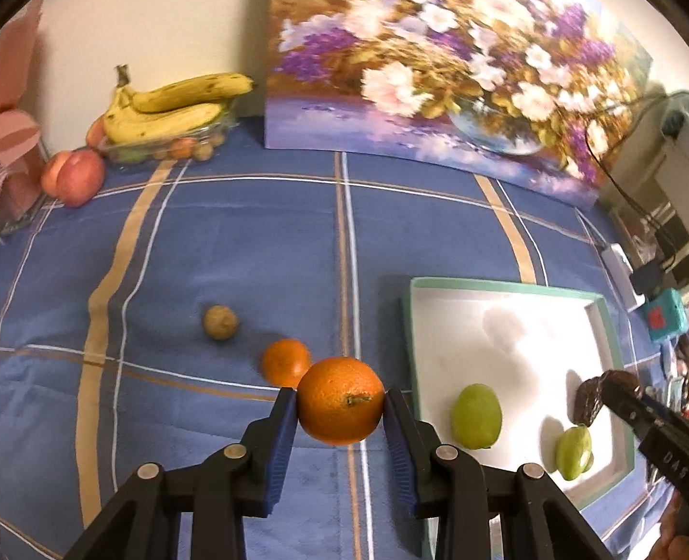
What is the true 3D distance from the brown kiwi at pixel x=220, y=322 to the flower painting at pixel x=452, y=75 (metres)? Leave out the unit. 0.375
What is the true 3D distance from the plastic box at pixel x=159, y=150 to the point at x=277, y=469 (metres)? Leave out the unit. 0.399
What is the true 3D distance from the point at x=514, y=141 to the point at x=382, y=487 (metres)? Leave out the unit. 0.454
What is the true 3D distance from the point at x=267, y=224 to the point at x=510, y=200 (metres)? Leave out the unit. 0.336
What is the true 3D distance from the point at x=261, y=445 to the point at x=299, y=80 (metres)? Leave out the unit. 0.358
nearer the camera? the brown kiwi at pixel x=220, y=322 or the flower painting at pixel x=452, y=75 brown kiwi
